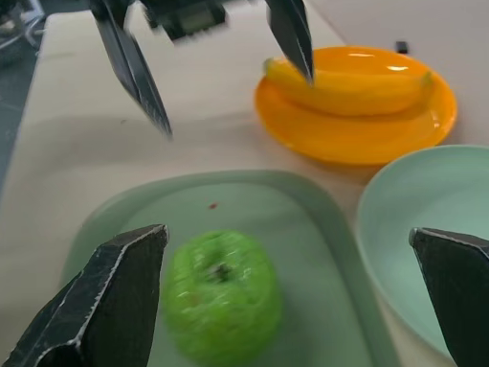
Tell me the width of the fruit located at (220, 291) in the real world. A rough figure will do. 2 inches
